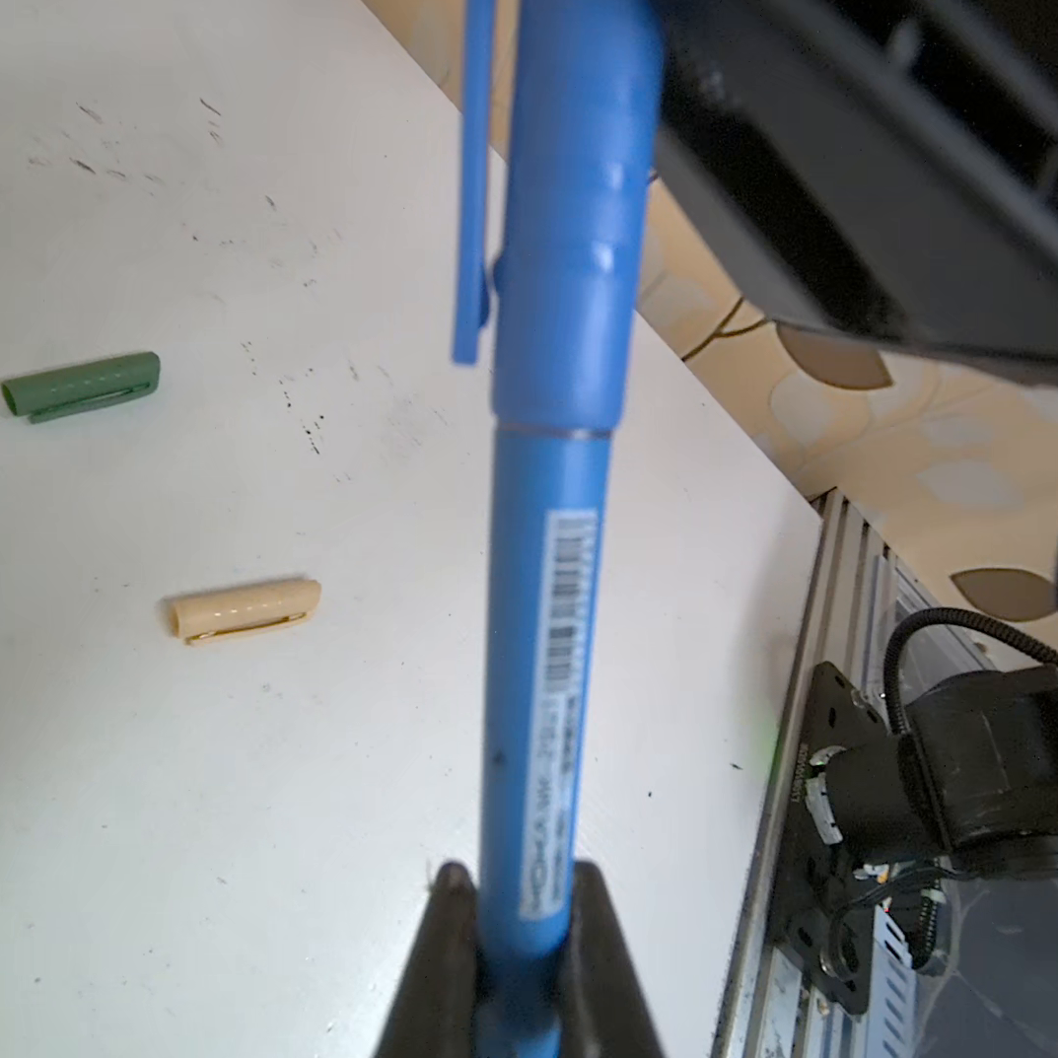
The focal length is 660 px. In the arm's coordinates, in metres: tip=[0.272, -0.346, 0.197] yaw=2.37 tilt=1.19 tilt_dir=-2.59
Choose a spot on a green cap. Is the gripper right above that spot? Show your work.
Green cap: pixel (102, 384)
Going straight down, the gripper lands at: (218, 997)
Error right in the picture ≈ -0.101 m
Error up in the picture ≈ 0.192 m
Picture right, in the arm's axes = (cos(yaw), sin(yaw)) = (cos(2.37), sin(2.37)) = (-0.717, 0.697)
Picture up, in the arm's axes = (-sin(yaw), cos(yaw)) = (-0.697, -0.717)
Move = error right × picture right + error up × picture up = -0.101 × (-0.717, 0.697) + 0.192 × (-0.697, -0.717) = (-0.061, -0.208) m
Goal = tip + move = (0.272, -0.346) + (-0.061, -0.208) = (0.211, -0.554) m
Distance to move = √((-0.061)² + (-0.208)²) = 0.217 m
Lined up (within 0.02 m)? 0.217 ≥ 0.02, so no
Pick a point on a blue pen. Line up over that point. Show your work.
Blue pen: pixel (589, 75)
Going straight down, the gripper lands at: (218, 997)
Error right in the picture ≈ -0.040 m, ignoring height (the point only appears right of the landing spot because of the viewpoint)
Error up in the picture ≈ 0.041 m
Picture right, in the arm's axes = (cos(yaw), sin(yaw)) = (cos(2.37), sin(2.37)) = (-0.717, 0.697)
Picture up, in the arm's axes = (-sin(yaw), cos(yaw)) = (-0.697, -0.717)
Move = error right × picture right + error up × picture up = -0.040 × (-0.717, 0.697) + 0.041 × (-0.697, -0.717) = (0.000, -0.057) m
Goal = tip + move = (0.272, -0.346) + (0.000, -0.057) = (0.272, -0.403) m
Distance to move = √(0.000² + (-0.057)²) = 0.057 m
Lined up already (within 0.02 m)? 0.057 ≥ 0.02, so no
